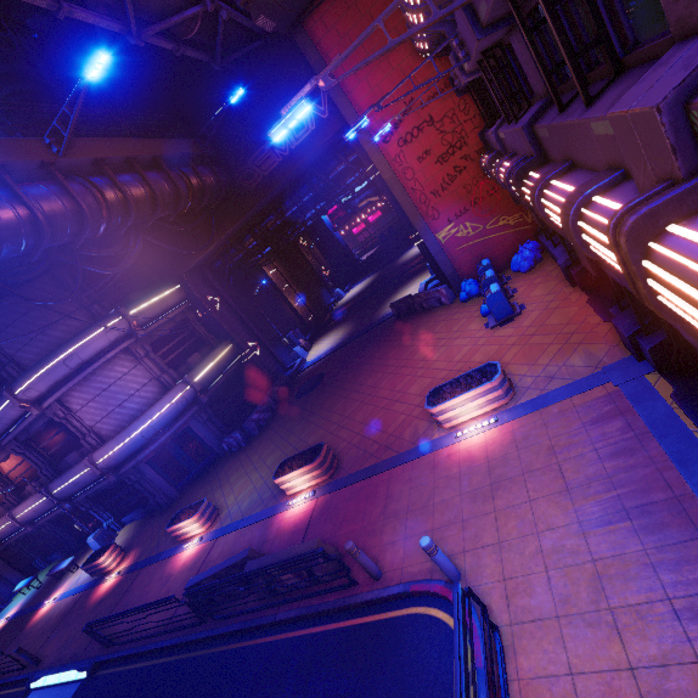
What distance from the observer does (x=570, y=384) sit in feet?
29.6

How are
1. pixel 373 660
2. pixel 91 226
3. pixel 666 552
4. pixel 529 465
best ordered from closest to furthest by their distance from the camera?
pixel 666 552 → pixel 373 660 → pixel 529 465 → pixel 91 226

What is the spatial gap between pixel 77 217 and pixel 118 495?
16.8 metres

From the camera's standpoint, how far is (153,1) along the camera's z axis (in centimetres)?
1189

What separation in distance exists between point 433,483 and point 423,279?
18268 mm

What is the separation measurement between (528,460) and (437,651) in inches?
155

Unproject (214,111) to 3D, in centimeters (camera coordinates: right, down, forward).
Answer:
(-644, -1137, 1922)

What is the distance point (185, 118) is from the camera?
62.9ft

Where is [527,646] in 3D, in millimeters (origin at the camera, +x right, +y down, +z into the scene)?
(2529, 4227, 5335)

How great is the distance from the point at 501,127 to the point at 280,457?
14.1m

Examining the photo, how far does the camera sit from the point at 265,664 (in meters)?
8.25

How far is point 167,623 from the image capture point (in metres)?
11.0

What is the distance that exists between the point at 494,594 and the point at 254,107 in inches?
821

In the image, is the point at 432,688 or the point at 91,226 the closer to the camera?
the point at 432,688

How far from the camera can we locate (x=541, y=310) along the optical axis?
41.6 feet

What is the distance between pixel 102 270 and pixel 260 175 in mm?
9614

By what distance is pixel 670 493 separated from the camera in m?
5.79

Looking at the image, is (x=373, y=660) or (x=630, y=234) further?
(x=373, y=660)

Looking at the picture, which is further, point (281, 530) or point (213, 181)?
point (213, 181)

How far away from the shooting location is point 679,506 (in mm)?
5574

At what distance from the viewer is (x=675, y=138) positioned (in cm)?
257

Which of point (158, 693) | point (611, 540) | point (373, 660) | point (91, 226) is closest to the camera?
point (611, 540)

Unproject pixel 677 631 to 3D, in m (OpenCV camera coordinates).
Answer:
(3.95, 3.40, 4.49)
